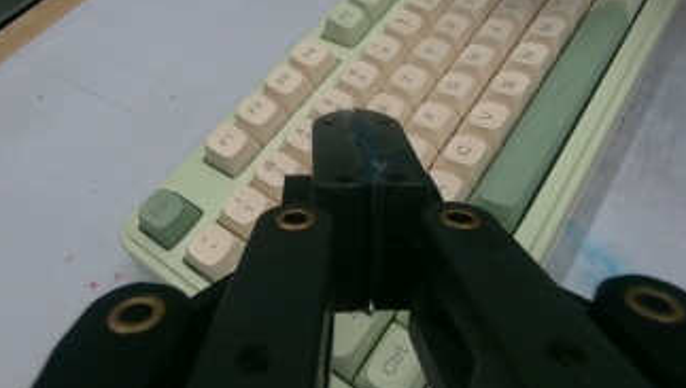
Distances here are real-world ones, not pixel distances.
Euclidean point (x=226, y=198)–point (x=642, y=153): 169 mm
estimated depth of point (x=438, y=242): 75 mm
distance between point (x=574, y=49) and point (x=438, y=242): 157 mm
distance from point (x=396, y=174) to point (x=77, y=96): 280 mm
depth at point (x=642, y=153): 189 mm
